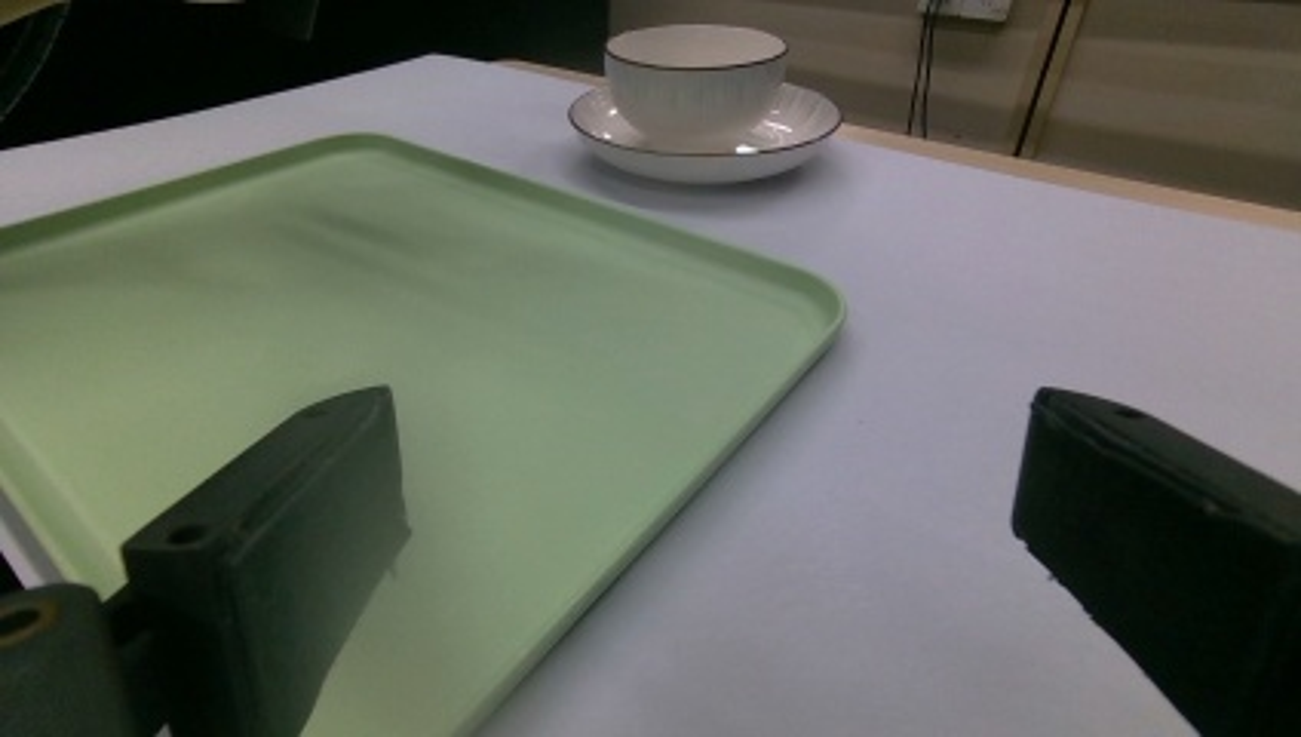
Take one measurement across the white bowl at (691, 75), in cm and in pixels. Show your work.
True span ~ 10.3 cm
Opposite edges: (609, 84), (780, 84)
Span in pixels = 780 - 609 = 171 px
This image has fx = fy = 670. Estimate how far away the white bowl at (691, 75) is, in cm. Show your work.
Depth = focal length * true span / span in pixels = 670 * 10.3 / 171 = 40.4 cm
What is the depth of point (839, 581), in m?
0.190
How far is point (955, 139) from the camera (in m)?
1.470
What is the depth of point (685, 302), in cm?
30.0
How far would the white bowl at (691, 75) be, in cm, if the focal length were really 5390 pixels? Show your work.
Depth = focal length * true span / span in pixels = 5390 * 10.3 / 171 = 324.7 cm
